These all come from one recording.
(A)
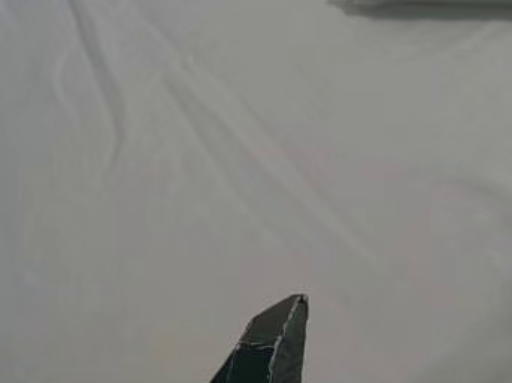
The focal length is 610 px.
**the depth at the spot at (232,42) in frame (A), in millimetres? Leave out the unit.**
312

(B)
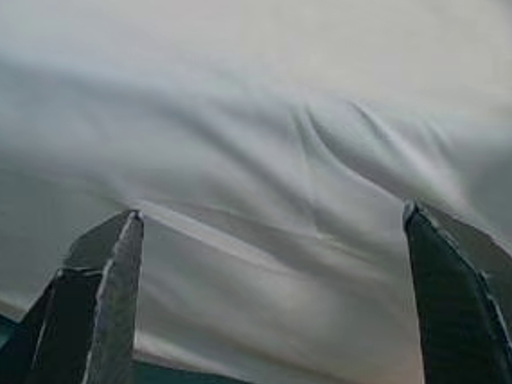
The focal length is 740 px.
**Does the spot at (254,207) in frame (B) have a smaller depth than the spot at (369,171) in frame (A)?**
No

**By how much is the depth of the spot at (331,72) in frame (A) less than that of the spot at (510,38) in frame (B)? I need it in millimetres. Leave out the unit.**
50

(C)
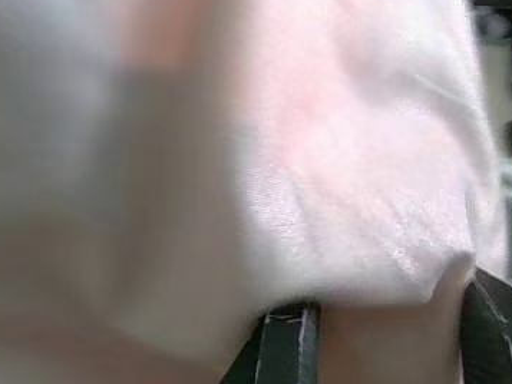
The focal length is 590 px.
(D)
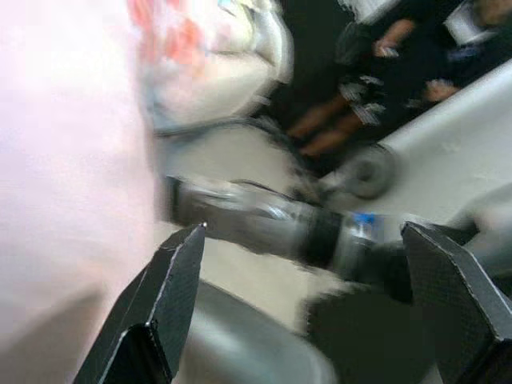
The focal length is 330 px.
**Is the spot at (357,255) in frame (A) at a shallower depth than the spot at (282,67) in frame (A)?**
Yes

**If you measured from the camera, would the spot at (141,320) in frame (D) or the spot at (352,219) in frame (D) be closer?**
spot at (141,320) in frame (D)

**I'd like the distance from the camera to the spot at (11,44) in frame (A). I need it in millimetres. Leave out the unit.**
323

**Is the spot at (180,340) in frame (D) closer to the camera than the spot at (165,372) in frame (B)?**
Yes

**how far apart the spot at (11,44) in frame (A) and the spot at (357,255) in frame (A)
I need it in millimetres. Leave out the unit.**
206

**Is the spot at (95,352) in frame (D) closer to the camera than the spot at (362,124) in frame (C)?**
Yes

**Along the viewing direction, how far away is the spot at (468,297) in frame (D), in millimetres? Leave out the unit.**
74

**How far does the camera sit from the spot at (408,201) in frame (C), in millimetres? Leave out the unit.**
90

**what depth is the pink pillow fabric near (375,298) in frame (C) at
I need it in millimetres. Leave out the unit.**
87

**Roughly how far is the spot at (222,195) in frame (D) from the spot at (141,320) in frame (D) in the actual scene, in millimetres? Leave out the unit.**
269

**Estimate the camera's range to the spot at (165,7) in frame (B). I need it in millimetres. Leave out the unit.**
306

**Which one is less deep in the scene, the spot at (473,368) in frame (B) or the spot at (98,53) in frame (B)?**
spot at (473,368) in frame (B)

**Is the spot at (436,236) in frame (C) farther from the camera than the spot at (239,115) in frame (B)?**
No

